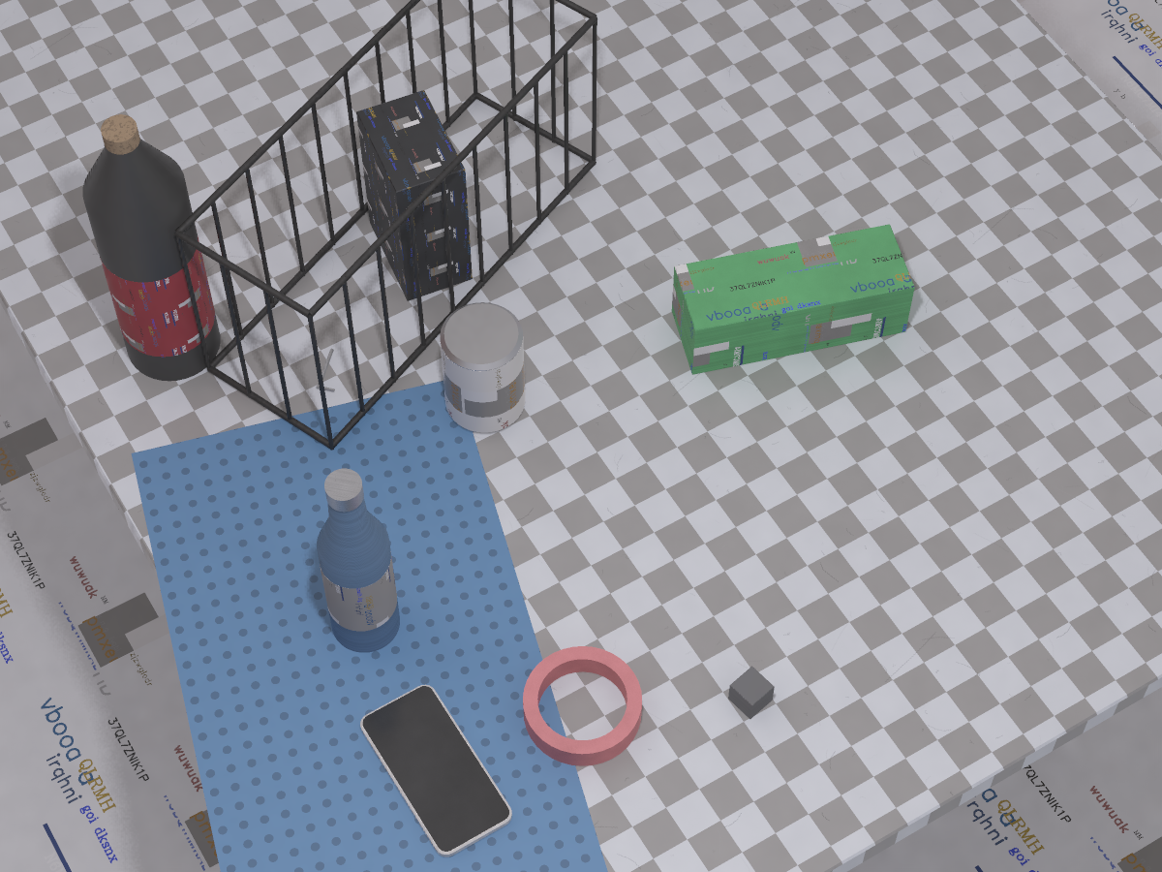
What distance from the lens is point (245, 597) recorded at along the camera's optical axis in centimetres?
205.5

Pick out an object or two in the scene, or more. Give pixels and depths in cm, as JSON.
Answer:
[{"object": "phone", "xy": [436, 770], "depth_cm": 195.7}]

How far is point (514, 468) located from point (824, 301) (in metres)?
0.322

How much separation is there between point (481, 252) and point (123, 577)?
870mm

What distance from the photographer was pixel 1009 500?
2110 millimetres

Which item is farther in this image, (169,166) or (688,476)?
(688,476)

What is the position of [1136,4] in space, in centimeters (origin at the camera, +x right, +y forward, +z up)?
(79.6, 334.8, 61.8)

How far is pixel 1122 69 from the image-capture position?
3282 mm

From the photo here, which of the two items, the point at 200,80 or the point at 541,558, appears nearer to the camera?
the point at 541,558

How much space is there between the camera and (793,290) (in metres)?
2.146

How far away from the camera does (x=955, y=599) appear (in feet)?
6.743

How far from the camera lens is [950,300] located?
222.9cm

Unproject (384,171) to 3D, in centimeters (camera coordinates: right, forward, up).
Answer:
(-17.7, 210.4, 23.8)

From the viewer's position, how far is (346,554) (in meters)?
1.896

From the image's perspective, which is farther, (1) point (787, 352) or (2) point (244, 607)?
(1) point (787, 352)

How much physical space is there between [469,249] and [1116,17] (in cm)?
149.0

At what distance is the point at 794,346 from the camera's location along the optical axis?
85.96 inches

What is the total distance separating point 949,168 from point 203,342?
2.474ft
